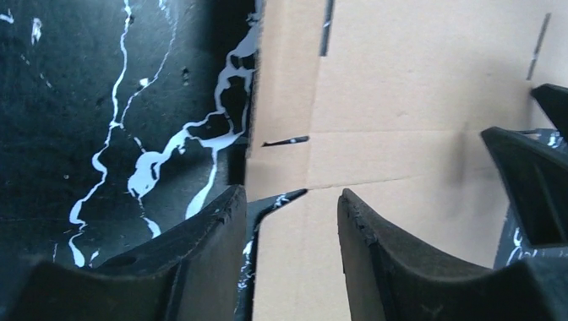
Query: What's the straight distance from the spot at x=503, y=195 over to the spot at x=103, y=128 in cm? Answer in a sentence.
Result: From the spot at x=503, y=195 to the spot at x=103, y=128 it is 31.3 centimetres.
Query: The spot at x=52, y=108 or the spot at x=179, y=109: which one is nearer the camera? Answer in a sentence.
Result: For the spot at x=52, y=108 versus the spot at x=179, y=109, closer to the camera is the spot at x=52, y=108.
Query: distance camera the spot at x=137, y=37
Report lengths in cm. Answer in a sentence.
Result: The estimated depth of the spot at x=137, y=37 from the camera is 13.6 centimetres.
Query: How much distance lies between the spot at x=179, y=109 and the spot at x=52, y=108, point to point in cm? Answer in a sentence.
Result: Measured in 3D, the distance from the spot at x=179, y=109 to the spot at x=52, y=108 is 4.4 centimetres.
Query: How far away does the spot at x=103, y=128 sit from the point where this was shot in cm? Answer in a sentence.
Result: From the look of it, the spot at x=103, y=128 is 14.1 centimetres from the camera.
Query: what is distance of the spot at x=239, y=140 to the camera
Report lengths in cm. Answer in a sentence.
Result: The depth of the spot at x=239, y=140 is 17.0 centimetres.
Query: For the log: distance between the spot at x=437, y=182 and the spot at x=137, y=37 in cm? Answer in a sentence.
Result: As the crow flies, the spot at x=437, y=182 to the spot at x=137, y=37 is 21.2 centimetres.
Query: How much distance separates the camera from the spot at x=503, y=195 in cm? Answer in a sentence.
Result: Looking through the camera, the spot at x=503, y=195 is about 31.0 centimetres away.
